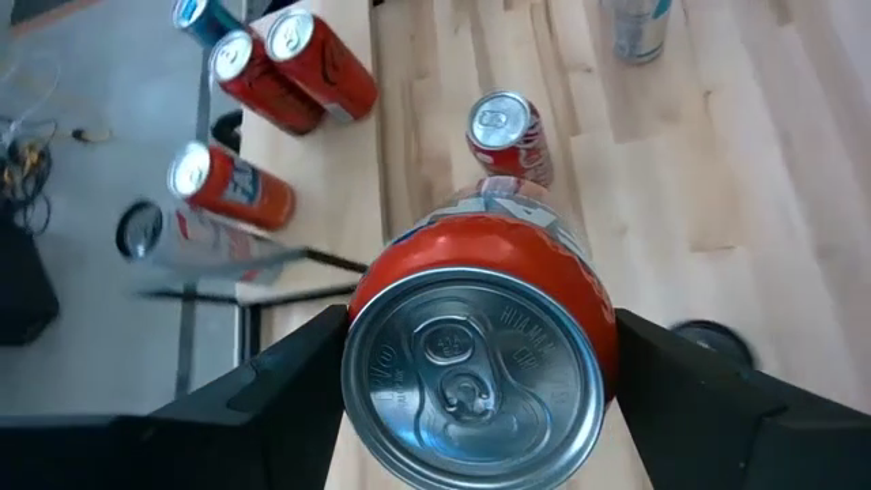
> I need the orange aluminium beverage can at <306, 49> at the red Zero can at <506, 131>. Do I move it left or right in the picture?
right
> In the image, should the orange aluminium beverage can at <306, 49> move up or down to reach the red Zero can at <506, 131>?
down
